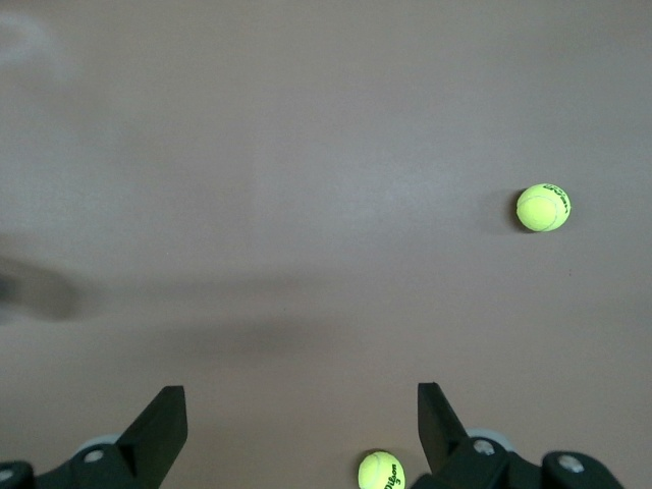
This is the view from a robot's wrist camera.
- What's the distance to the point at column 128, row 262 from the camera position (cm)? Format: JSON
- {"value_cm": 59.2}
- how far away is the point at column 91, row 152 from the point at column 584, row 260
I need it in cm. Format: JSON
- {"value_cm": 75.3}
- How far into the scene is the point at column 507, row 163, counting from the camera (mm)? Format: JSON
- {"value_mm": 576}
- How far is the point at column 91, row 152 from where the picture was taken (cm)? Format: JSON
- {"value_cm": 58.1}
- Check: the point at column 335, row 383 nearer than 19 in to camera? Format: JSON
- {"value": false}
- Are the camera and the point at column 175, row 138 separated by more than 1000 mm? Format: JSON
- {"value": false}
